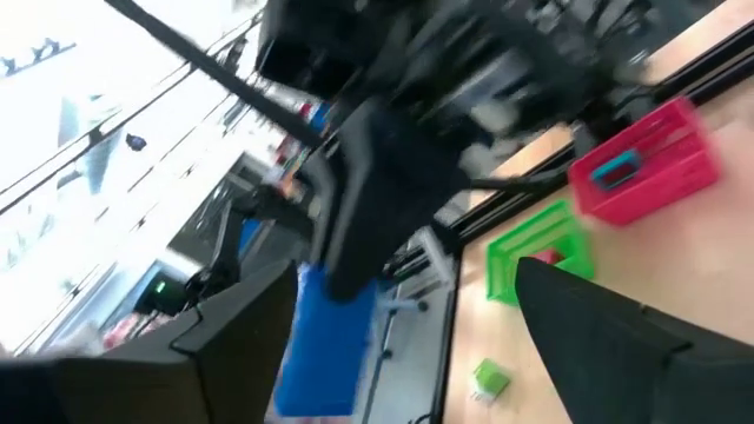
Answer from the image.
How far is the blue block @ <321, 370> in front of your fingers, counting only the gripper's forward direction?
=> 2.0 cm
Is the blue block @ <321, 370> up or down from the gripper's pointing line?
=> Down
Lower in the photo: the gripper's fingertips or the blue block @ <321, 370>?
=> The blue block @ <321, 370>
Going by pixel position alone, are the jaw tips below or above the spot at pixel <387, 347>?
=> Above
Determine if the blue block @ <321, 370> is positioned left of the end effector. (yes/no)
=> Yes
